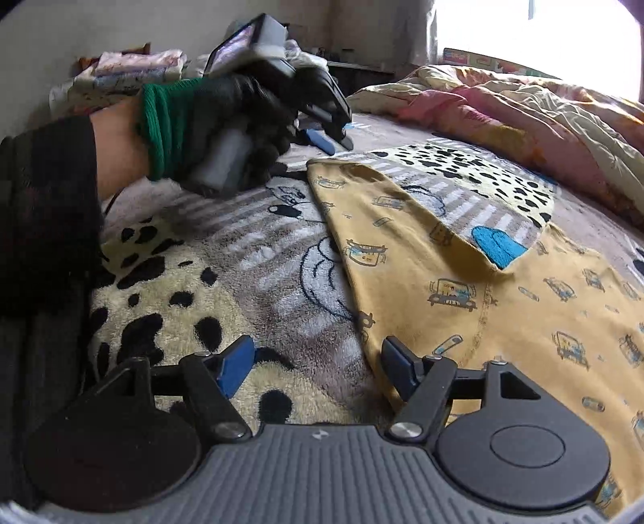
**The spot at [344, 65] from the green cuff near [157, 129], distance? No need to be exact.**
That's roughly 163 centimeters.

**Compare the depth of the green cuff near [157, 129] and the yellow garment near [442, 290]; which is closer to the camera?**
The green cuff is closer to the camera.

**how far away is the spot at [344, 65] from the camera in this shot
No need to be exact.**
Around 137 centimeters.

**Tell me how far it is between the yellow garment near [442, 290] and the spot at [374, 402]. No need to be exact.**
~9 centimeters

